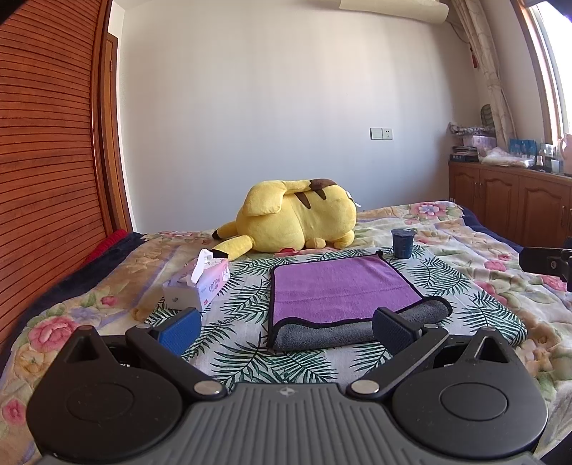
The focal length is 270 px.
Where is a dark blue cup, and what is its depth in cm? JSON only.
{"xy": [403, 243], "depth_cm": 62.9}
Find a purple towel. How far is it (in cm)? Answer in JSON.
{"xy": [340, 286], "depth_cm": 53.1}
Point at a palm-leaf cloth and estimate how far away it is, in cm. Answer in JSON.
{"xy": [243, 286], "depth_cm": 57.6}
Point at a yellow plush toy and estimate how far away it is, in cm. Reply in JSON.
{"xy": [297, 218], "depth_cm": 81.0}
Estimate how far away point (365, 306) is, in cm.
45.1
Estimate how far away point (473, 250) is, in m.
0.676
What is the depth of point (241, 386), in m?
0.061
